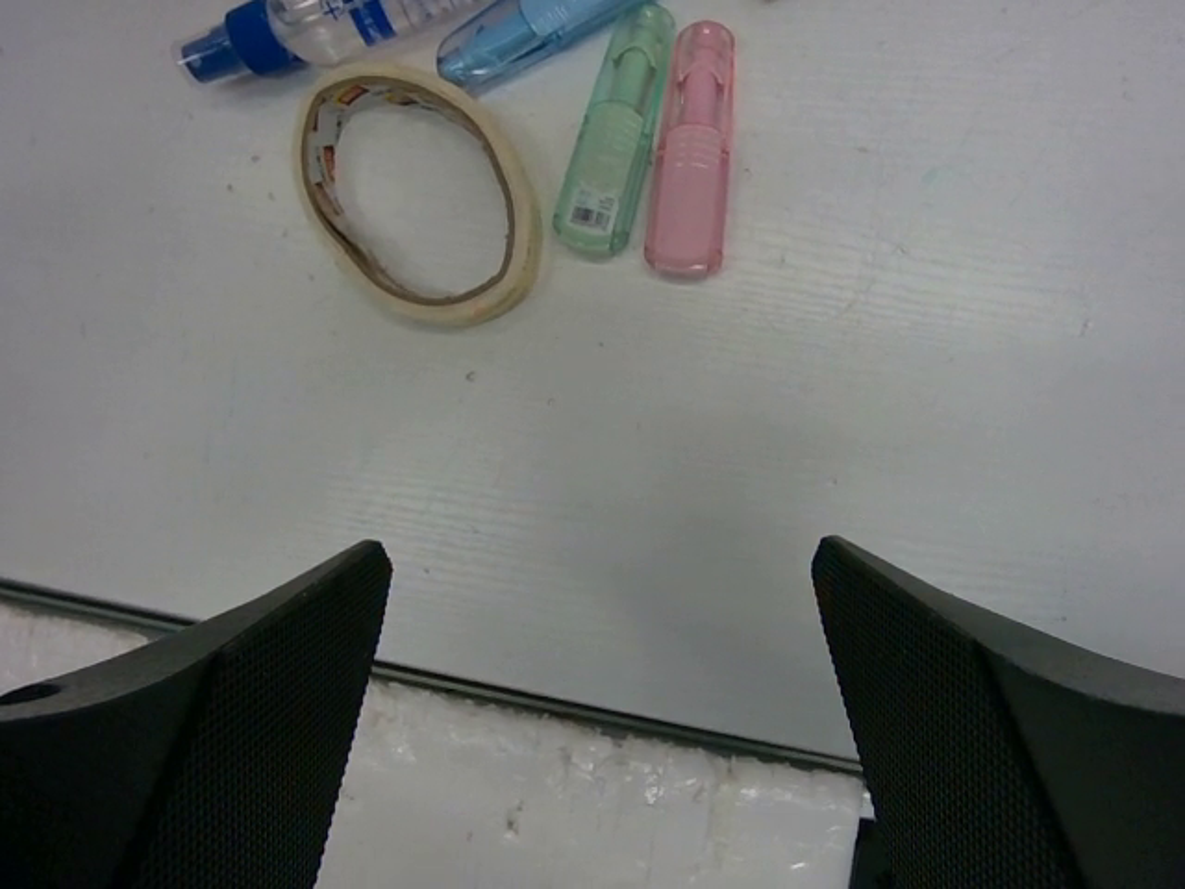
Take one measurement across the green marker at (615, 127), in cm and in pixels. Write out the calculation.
Actual span ~ 2.5 cm
Endpoints: (584, 118), (653, 140)
Apparent span = sqrt((653 - 584)**2 + (140 - 118)**2) = 72 px
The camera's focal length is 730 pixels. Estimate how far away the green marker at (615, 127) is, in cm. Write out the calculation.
Depth = focal length * actual span / apparent span = 730 * 2.5 / 72 = 25.3 cm
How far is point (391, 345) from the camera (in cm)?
27.6
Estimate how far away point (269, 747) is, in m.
0.097
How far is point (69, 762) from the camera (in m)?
0.061
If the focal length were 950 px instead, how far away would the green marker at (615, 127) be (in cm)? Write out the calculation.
Depth = focal length * actual span / apparent span = 950 * 2.5 / 72 = 33.0 cm
